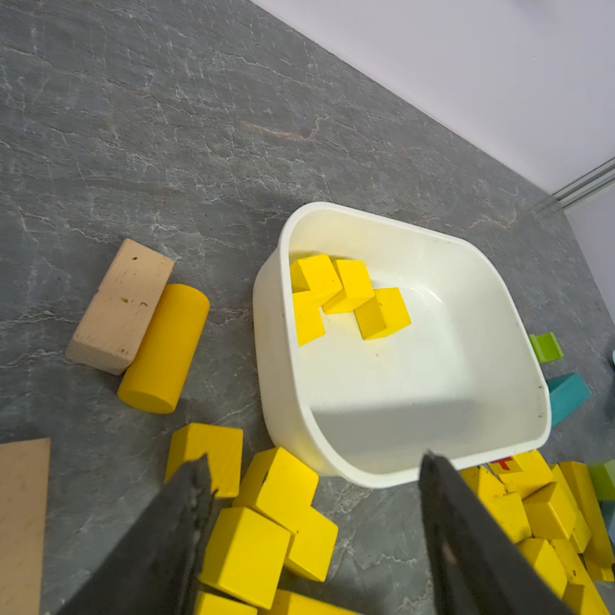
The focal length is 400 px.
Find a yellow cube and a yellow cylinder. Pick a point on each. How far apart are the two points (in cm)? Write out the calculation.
Yellow cube: at (197, 440), depth ≈ 19.4 cm
Yellow cylinder: at (155, 376), depth ≈ 19.8 cm
Offset in the image plane ≈ 3.6 cm
Depth offset = 19.8 - 19.4 = 0.4 cm
Distance = √(offset in the image plane² + depth offset²) = √(3.6² + 0.4²) = 3.6 cm
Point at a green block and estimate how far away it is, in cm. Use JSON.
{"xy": [608, 479], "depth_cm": 39.4}
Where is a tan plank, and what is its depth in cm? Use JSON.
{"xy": [2, 579], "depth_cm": 14.9}
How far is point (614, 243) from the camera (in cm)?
74.1
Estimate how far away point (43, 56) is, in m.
0.27
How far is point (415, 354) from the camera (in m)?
0.35
